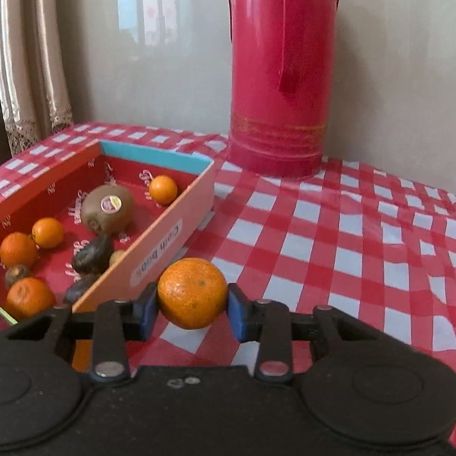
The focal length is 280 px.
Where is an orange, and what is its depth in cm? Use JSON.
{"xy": [192, 287], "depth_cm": 11.5}
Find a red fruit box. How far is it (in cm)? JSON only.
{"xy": [157, 233], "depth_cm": 20.9}
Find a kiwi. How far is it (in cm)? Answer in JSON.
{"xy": [107, 210], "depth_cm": 25.5}
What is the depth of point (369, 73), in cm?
34.1
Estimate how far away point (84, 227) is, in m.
0.291
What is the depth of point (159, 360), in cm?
17.7
